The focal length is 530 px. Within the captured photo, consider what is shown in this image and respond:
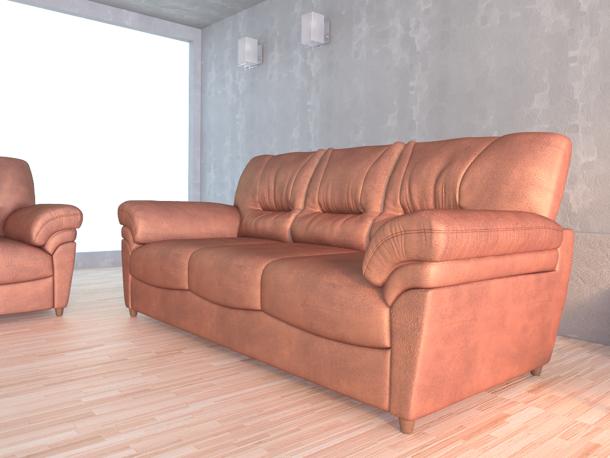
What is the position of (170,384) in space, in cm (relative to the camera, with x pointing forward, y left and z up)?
(191, 49, -56)

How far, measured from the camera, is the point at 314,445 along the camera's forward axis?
4.77 ft

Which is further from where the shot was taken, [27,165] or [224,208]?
[27,165]

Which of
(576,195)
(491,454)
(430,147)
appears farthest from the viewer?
(576,195)

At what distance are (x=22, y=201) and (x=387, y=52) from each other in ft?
8.67

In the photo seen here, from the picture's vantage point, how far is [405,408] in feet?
4.93

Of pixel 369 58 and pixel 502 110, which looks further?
pixel 369 58

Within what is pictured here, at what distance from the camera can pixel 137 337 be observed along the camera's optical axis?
8.32 ft

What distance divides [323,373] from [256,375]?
14.7 inches

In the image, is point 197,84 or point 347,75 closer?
point 347,75

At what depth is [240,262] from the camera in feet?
6.96

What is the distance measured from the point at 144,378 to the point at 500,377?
1.28 meters

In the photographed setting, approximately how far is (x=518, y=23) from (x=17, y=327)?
319cm

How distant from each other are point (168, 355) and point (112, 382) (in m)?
0.36

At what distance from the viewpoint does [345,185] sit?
2.64 meters

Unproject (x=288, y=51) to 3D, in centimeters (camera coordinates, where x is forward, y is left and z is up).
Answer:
(457, 15, 153)

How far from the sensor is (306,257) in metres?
2.00

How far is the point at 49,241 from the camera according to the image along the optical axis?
2.88 m

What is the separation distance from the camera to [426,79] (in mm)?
3501

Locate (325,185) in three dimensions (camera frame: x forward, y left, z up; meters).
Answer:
(2.74, -0.11, 0.22)

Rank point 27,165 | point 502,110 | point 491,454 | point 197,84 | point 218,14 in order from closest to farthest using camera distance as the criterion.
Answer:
1. point 491,454
2. point 502,110
3. point 27,165
4. point 218,14
5. point 197,84

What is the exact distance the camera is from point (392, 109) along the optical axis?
372cm

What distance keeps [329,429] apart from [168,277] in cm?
127
